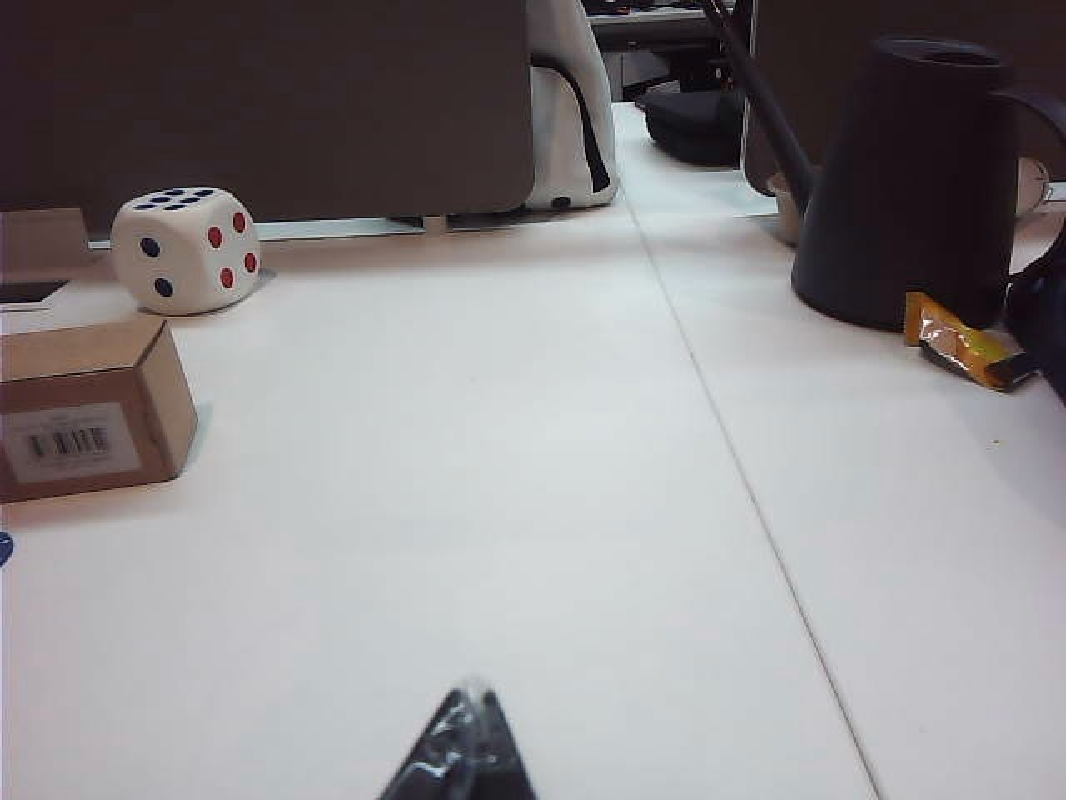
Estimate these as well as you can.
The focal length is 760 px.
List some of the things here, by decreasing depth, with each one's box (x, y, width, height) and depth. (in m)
black pouch: [638, 90, 107, 77], 0.925 m
white backpack: [525, 0, 93, 210], 0.751 m
dark gray divider panel: [0, 0, 533, 232], 0.683 m
white dice: [110, 187, 150, 128], 0.568 m
black watering can: [700, 0, 366, 398], 0.477 m
yellow candy wrapper: [904, 292, 134, 100], 0.461 m
brown cardboard box: [0, 318, 197, 184], 0.373 m

